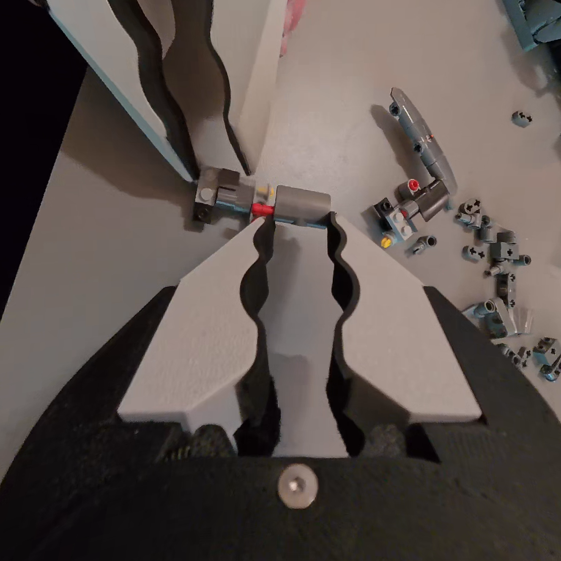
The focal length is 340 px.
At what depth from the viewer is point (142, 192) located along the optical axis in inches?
5.80

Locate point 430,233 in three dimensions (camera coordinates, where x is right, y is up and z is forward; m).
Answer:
(0.090, 0.029, 0.194)

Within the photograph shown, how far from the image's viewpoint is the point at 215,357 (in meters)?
0.076

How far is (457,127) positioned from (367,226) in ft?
0.311

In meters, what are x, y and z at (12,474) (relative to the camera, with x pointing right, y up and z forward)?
(-0.042, -0.030, 0.060)

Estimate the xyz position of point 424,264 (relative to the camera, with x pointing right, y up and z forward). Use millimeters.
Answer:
(86, 11, 194)

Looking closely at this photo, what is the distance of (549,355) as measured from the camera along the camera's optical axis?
0.707 ft

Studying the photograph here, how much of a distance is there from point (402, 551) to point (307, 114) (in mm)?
173

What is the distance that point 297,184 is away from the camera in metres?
0.169

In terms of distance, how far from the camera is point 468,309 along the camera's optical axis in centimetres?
19.8

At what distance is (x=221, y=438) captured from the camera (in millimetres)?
62

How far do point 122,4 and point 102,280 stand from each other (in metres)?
0.097

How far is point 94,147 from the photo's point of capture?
0.463ft

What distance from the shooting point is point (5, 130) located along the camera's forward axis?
0.140 meters

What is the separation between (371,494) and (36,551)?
0.144 ft

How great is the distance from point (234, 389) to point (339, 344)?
0.081 ft

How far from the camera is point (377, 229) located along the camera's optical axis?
0.183m

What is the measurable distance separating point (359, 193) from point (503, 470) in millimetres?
147
